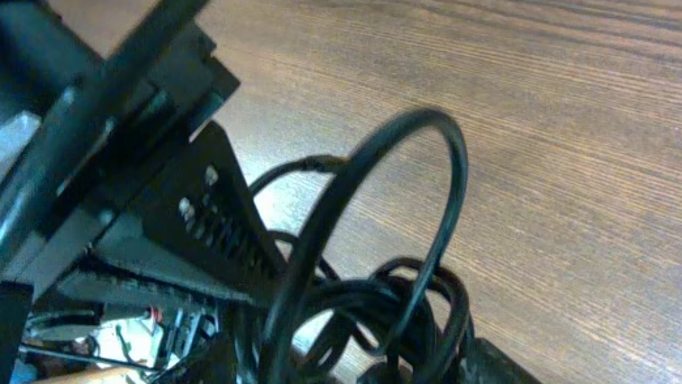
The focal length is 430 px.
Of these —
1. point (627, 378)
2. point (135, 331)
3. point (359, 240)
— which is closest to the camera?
point (627, 378)

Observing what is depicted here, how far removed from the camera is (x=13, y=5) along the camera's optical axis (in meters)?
0.130

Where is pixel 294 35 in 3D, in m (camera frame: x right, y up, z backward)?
(-0.047, 0.158, -0.434)

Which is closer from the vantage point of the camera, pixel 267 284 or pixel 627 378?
pixel 267 284

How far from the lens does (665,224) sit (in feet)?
0.809

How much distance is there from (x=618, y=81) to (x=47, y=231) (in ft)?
1.027

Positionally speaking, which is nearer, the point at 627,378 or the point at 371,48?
the point at 627,378

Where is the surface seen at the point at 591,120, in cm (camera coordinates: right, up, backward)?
(16.5, 4.7, -27.5)

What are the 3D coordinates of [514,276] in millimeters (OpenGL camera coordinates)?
(122, -59, -293)

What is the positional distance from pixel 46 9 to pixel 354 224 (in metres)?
0.269

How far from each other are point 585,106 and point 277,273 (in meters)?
0.234

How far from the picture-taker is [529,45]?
0.992 feet

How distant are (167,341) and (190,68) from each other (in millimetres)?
394

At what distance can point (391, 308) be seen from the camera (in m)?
0.173

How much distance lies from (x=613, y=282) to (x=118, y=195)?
27.8 centimetres

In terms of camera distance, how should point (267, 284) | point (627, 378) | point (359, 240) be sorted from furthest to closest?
1. point (359, 240)
2. point (627, 378)
3. point (267, 284)

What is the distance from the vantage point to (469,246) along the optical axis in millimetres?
313

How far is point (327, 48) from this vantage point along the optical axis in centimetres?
40.7

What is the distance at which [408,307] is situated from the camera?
0.541ft

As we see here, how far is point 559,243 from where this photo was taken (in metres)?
0.278

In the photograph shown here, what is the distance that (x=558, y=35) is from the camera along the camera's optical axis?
0.959 feet

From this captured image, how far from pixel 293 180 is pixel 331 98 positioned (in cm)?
8.7

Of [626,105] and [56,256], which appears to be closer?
[56,256]
